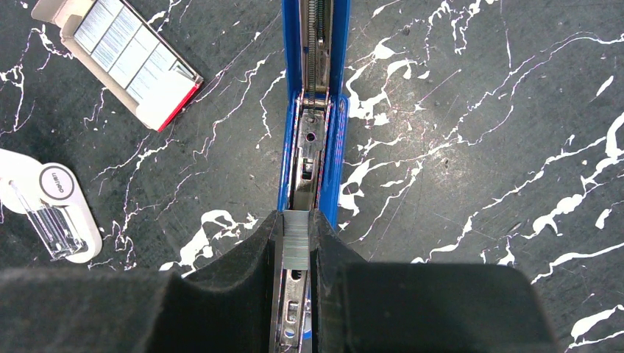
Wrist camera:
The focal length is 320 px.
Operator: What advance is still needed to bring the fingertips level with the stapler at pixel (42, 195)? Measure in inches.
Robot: 1.1 in
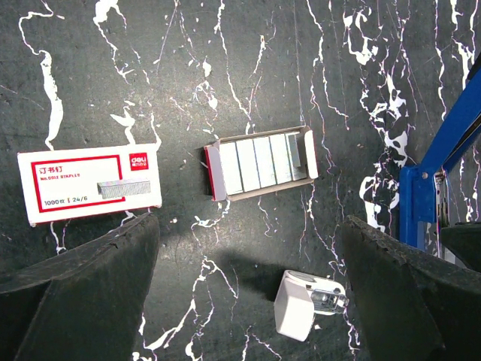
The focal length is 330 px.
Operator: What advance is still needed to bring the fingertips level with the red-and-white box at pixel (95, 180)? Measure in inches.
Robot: 1.3 in
